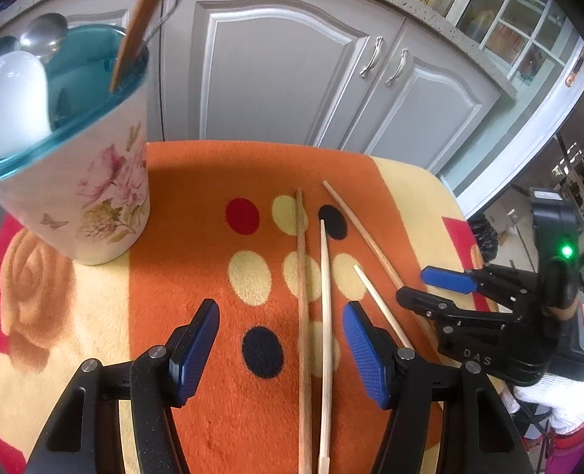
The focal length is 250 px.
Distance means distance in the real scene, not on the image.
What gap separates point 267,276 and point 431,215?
0.226 m

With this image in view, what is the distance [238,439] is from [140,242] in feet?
0.507

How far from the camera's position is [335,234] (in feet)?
0.696

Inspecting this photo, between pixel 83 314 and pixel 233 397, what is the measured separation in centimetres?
11.9

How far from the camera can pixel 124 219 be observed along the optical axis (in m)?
0.127

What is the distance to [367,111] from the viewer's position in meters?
0.524

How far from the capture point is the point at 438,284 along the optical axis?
0.667ft

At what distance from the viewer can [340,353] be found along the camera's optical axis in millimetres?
159

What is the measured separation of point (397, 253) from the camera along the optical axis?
0.223 meters

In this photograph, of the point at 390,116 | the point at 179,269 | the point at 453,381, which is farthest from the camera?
the point at 390,116

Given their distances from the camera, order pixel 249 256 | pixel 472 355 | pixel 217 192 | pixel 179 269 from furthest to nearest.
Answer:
1. pixel 217 192
2. pixel 249 256
3. pixel 179 269
4. pixel 472 355

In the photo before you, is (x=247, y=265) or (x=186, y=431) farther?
(x=247, y=265)

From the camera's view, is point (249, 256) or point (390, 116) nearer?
point (249, 256)

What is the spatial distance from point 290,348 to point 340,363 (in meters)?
0.038

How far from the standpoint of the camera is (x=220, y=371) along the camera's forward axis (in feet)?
0.432

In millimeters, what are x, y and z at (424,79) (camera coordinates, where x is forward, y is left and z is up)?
(437, -321, 381)

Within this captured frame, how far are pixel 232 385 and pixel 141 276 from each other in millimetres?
97

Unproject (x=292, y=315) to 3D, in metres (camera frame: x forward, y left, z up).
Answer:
(0.165, 0.000, -0.054)

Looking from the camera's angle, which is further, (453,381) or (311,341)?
(311,341)

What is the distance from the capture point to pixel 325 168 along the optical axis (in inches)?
10.06

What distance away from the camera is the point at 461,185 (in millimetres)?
738

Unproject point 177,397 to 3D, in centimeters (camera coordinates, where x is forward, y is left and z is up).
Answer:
(5.9, 3.6, -5.1)

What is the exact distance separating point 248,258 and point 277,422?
4.67 inches
